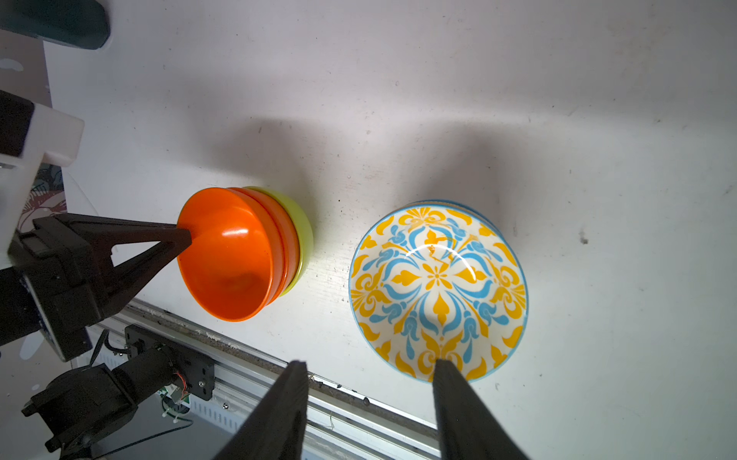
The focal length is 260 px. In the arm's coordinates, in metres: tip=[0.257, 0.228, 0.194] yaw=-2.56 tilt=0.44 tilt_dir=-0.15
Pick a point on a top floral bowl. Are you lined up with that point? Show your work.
Top floral bowl: at (438, 278)
Going straight down, the gripper lands at: (422, 264)
Error right in the image: about 0.014 m
Error up in the image: about -0.010 m
Image right, in the arm's axes = (cos(yaw), sin(yaw)) = (cos(-2.56), sin(-2.56)) = (-0.836, -0.549)
Image up, in the arm's axes = (-sin(yaw), cos(yaw)) = (0.549, -0.836)
Move = error right * image right + error up * image up = 0.014 * (-0.836, -0.549) + (-0.010) * (0.549, -0.836) = (-0.017, 0.001) m
Goal = tip + move = (0.257, 0.228) + (-0.017, 0.001) = (0.240, 0.229) m
Distance to move = sqrt((-0.017)^2 + 0.001^2) = 0.017 m
Lined up (within 0.02 m)? 0.017 < 0.02, so yes
